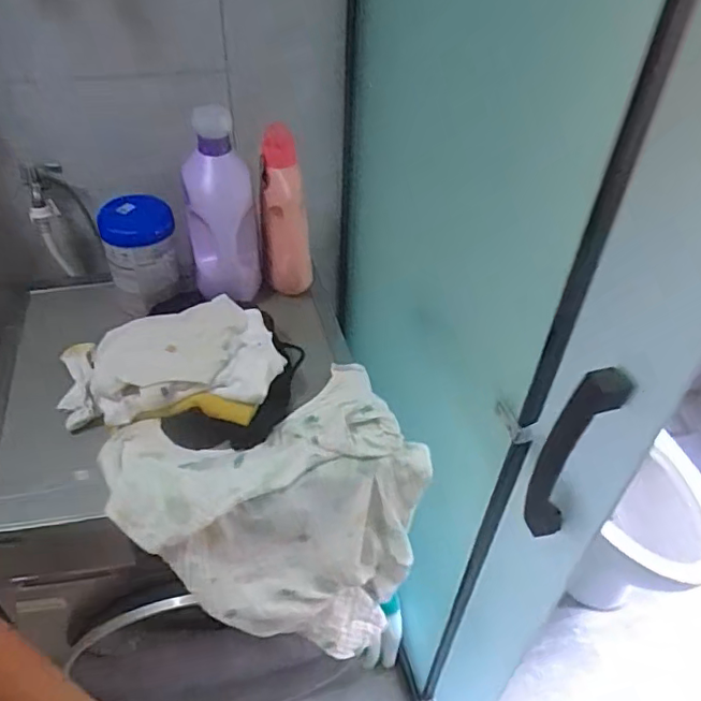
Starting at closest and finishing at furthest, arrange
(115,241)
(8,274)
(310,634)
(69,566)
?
(69,566)
(310,634)
(115,241)
(8,274)

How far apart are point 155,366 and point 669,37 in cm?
71.8

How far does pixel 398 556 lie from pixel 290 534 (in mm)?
183

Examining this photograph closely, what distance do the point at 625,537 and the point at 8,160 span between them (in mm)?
1421

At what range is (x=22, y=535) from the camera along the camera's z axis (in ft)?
2.539

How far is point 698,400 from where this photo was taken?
6.746 ft

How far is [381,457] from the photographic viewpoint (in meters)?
0.872

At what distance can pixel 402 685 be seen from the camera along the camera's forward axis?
139.1cm

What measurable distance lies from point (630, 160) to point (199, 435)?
64.2 centimetres

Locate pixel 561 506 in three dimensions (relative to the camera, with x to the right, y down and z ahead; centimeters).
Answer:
(26.1, 19.3, 74.4)

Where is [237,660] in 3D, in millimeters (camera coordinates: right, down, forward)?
(-235, 646, 1215)

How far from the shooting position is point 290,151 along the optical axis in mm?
1024

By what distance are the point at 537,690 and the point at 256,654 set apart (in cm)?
72.2

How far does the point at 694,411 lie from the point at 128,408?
1903 millimetres

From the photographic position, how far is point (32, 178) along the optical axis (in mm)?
1104

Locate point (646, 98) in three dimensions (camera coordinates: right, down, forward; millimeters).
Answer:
(228, -194, 481)

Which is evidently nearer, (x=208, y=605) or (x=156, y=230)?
(x=208, y=605)

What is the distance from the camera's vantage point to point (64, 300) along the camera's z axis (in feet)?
3.866

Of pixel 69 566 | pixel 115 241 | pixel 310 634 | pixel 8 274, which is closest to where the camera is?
pixel 69 566

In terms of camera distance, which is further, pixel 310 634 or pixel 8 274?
pixel 8 274

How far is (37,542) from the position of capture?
787mm

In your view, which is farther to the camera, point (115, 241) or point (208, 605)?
point (115, 241)

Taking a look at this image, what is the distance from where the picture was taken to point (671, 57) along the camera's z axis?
0.462 meters
